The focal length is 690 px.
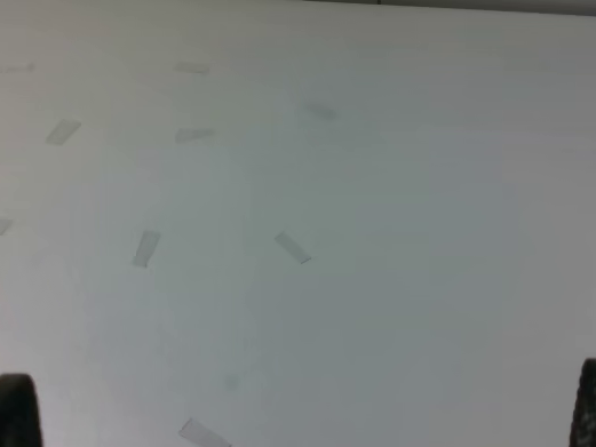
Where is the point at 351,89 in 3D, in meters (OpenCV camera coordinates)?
(0.042, -0.104, 0.540)

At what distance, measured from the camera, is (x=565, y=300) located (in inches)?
14.64

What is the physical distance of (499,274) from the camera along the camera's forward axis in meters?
0.386

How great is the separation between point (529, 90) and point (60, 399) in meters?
0.385

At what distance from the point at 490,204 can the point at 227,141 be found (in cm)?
19.2

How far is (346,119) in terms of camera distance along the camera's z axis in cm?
51.2

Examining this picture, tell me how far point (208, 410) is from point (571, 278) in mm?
208

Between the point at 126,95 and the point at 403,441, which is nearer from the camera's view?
the point at 403,441

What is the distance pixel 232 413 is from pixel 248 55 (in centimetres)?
33.9

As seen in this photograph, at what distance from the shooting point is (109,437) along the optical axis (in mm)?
323

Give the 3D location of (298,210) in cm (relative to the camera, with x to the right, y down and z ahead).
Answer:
(0.0, -0.8, 43.6)

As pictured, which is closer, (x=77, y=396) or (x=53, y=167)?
(x=77, y=396)

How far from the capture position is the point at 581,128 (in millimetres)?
482

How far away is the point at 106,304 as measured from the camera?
0.393 metres

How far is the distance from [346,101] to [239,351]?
24.4 cm

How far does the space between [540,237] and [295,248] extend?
0.467ft

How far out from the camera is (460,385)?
1.105ft

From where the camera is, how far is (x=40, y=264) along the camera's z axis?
1.336 ft

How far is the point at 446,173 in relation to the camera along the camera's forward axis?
0.453 m

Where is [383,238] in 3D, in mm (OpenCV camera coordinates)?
(51, 9, 410)
